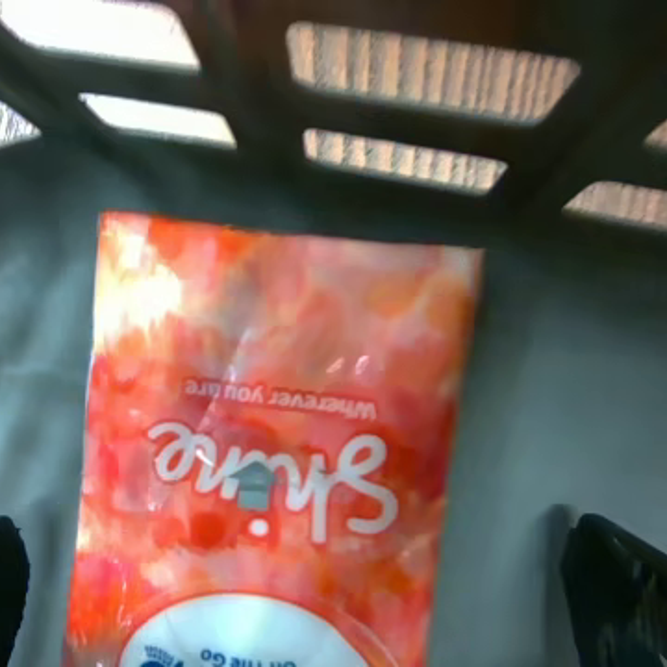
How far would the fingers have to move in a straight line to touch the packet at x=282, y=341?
3.8 cm
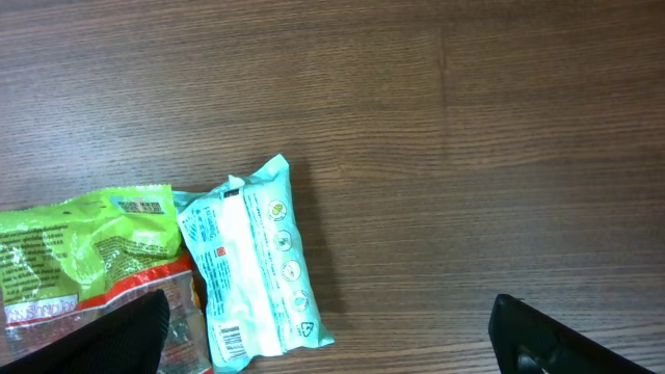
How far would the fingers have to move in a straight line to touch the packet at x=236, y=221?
12.6 cm
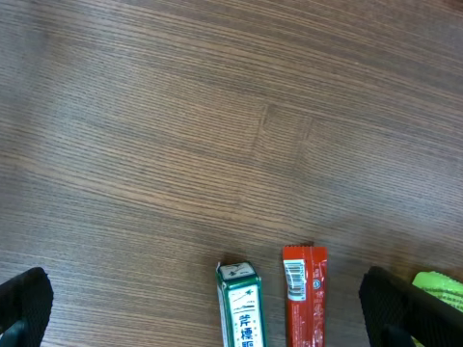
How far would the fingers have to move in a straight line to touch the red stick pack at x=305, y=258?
17.4 cm
